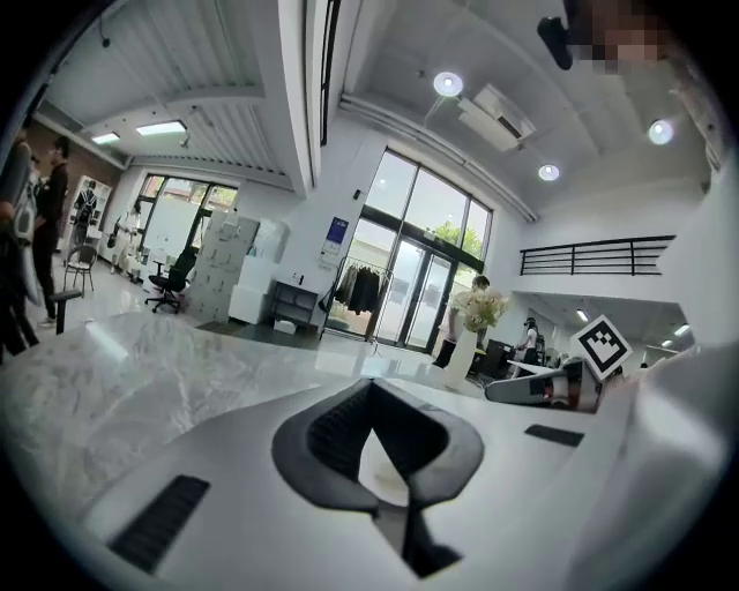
**From the camera, how far is pixel 323,315? A rough figure will do.**
approx. 10 ft

**What is the true 3D distance from pixel 283,300 to pixel 380,337? A rough figure will do.**
approx. 7 ft

**How far away from the viewer does pixel 283,300 sit? A rough figure will do.**
approx. 9 ft

**Give me the depth of pixel 273,231. A rough figure will do.**
approx. 9 ft

**i need the depth for pixel 527,237
A rough figure will do.**
approx. 14 ft

